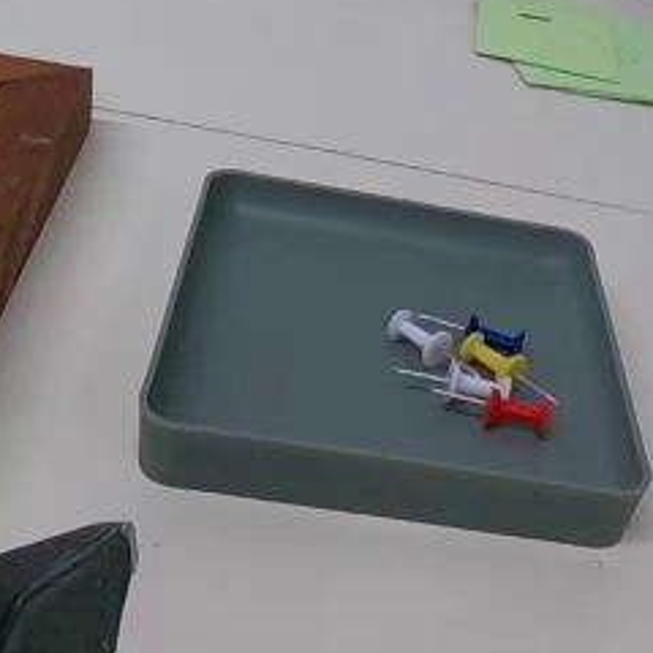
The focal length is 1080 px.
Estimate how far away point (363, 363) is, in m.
0.216
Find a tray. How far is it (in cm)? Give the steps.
Pixel: (243, 355)
Endpoints: (164, 323), (630, 391)
Size in pixels = √((630 − 164)² + (391 − 323)²) = 471 px
Actual size ≈ 9.3 cm
Distance from the camera = focal length × actual size ÷ size in pixels = 1080 × 9.3 ÷ 471 = 21.3 cm
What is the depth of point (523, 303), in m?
0.244
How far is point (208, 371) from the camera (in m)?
0.202
